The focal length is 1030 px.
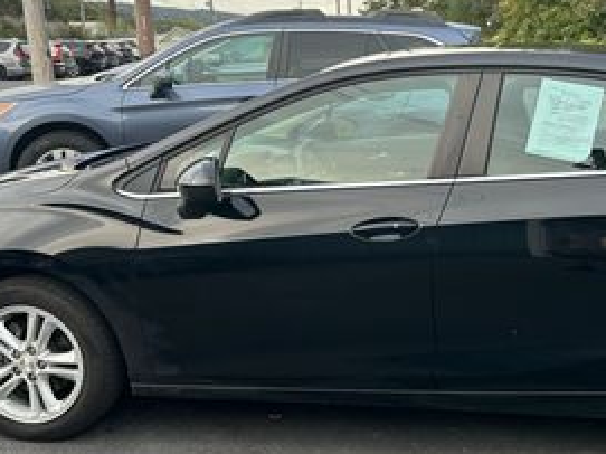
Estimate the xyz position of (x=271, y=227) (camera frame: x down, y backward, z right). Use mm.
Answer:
(0, -3861, -111)

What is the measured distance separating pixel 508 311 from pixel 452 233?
35cm

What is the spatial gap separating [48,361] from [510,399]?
1.82 m

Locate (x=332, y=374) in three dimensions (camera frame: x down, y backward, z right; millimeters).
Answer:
(557, -3902, 114)

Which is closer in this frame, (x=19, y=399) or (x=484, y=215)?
(x=484, y=215)

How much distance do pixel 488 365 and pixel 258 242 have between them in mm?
967

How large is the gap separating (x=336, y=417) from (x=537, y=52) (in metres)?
1.74

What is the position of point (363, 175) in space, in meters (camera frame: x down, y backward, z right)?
(-0.19, -3.87, 0.23)

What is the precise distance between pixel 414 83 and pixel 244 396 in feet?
4.51

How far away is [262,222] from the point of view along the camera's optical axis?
3.88 m

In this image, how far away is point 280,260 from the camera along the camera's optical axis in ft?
12.6

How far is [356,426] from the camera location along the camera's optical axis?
4.26 meters

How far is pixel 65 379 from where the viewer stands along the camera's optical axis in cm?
423

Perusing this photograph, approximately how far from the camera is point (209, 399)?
13.7 ft

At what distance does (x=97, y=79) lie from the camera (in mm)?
9251

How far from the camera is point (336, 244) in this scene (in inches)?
149

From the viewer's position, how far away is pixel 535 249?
357cm

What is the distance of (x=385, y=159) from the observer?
3861mm

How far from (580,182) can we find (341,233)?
0.89 meters
